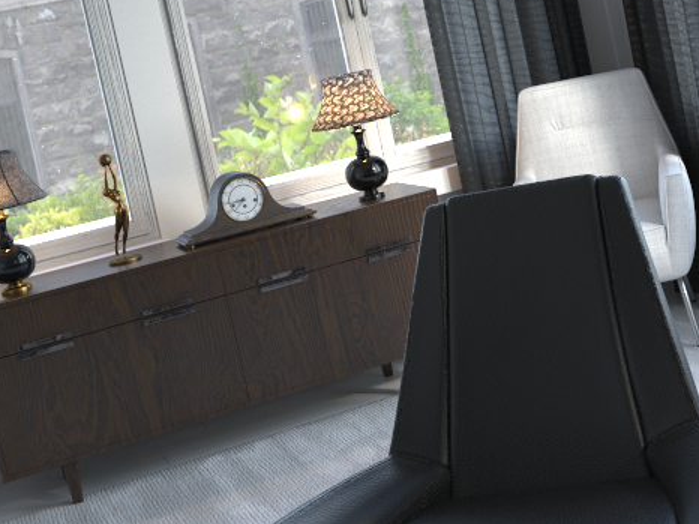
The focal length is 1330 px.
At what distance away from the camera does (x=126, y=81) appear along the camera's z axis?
428 centimetres

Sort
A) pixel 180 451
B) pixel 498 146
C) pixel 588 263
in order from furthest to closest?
pixel 498 146
pixel 180 451
pixel 588 263

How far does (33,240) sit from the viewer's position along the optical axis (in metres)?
4.28

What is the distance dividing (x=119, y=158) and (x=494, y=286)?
224 centimetres

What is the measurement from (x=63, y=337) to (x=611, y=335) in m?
2.01

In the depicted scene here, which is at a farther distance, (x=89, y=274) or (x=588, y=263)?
(x=89, y=274)

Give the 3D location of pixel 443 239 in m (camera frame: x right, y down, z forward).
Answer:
(0.17, -0.04, 2.39)

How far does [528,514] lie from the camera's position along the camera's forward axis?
212 centimetres

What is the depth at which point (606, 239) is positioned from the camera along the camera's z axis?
2264 mm

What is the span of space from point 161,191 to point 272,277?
602mm

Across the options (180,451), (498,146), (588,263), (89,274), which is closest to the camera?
(588,263)

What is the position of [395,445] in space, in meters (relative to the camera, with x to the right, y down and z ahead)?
(0.08, 0.31, 2.35)

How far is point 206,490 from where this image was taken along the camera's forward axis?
3776 millimetres

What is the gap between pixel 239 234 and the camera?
404 centimetres

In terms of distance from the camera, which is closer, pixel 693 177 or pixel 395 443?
pixel 395 443

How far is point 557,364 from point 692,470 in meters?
0.34

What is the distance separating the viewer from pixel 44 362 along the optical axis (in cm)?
382

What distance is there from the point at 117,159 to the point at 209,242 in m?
0.50

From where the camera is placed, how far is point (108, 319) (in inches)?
152

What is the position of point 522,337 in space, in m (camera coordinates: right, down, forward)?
(0.30, 0.13, 2.30)

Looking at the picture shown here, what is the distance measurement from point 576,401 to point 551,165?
7.51 ft

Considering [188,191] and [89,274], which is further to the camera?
[188,191]

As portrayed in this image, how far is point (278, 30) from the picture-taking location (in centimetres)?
443
